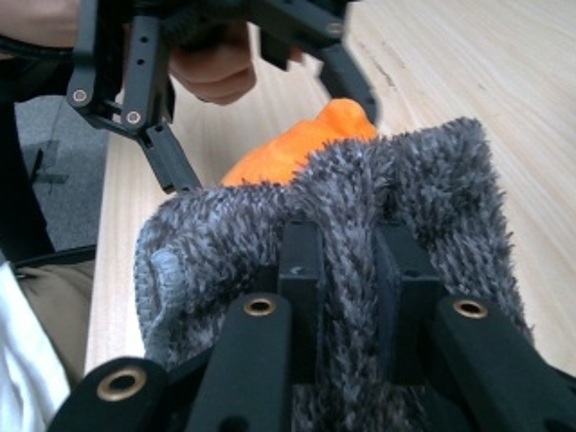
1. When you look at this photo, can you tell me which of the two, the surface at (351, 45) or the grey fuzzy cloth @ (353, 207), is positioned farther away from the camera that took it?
the surface at (351, 45)
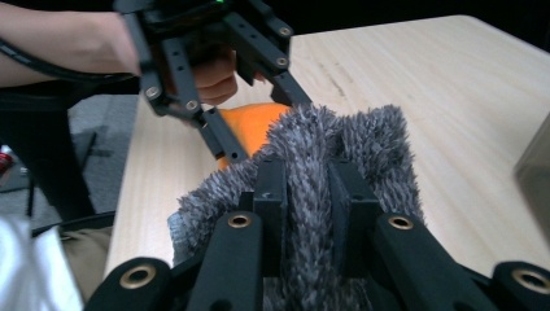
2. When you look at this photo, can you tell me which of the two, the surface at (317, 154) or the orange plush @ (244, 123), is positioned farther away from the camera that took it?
the orange plush @ (244, 123)
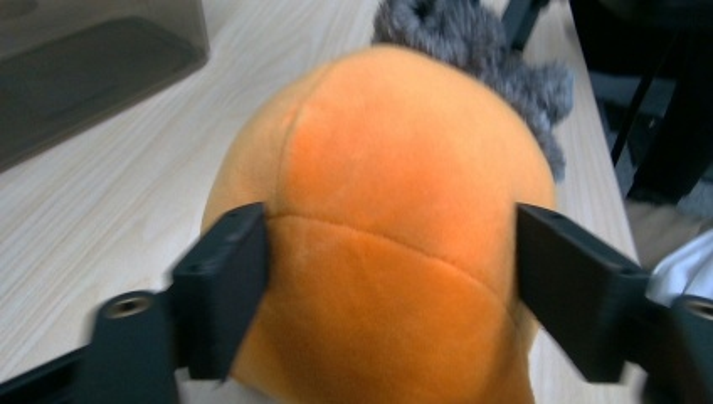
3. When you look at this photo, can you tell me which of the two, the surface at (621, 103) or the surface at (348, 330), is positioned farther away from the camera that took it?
the surface at (621, 103)
